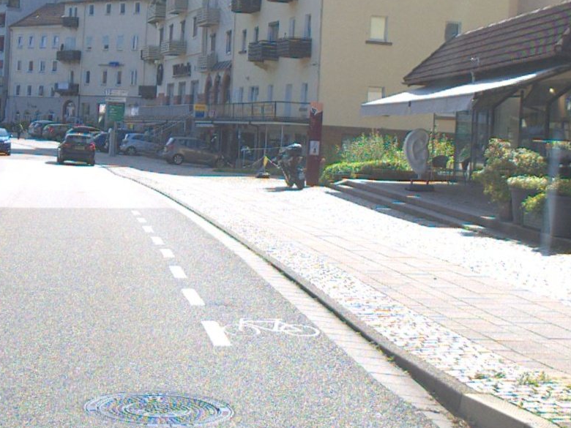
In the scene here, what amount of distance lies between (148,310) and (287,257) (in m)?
5.07

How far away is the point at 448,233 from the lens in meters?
20.4

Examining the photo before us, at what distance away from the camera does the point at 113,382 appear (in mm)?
7355

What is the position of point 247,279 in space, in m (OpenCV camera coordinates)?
(-0.41, 0.67, 12.74)

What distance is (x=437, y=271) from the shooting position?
14304 millimetres

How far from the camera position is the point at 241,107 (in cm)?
6997

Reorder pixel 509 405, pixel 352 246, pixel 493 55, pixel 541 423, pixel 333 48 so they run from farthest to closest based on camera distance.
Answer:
pixel 333 48
pixel 493 55
pixel 352 246
pixel 509 405
pixel 541 423

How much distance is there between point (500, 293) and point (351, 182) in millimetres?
23396

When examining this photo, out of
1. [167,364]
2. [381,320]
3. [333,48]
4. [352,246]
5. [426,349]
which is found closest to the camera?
[167,364]

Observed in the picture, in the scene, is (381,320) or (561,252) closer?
(381,320)

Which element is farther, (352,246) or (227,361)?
(352,246)

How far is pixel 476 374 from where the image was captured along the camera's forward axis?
7721mm

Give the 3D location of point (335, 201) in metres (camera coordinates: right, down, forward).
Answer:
(1.24, -0.31, 29.85)

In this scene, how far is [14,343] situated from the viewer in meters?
8.58

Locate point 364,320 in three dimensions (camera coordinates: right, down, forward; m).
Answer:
(0.67, 0.86, 10.33)

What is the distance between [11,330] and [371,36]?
58056 mm

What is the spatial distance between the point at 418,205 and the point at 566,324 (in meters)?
16.6

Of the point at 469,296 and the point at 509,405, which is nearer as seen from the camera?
the point at 509,405

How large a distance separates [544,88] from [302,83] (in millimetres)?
38654

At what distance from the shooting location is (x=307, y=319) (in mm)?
10193

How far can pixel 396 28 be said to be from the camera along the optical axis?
66021mm

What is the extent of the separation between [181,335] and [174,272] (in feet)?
13.1

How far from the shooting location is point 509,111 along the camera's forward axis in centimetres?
3727
